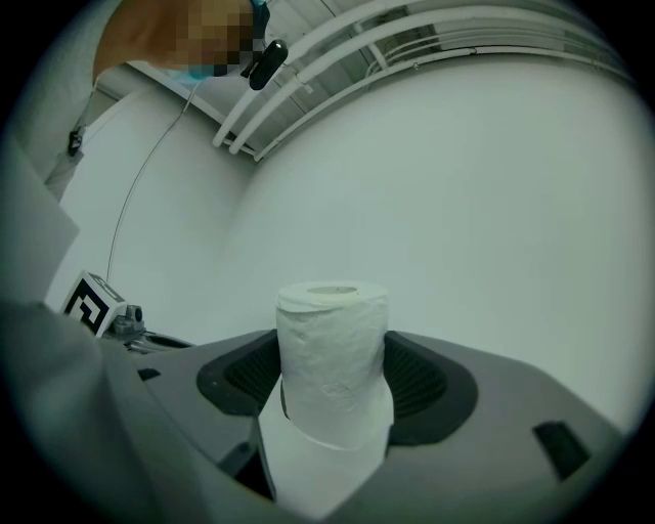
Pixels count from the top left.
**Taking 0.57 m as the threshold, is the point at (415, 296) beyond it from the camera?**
no

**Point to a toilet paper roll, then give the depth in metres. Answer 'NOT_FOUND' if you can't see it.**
(334, 343), 0.07 m

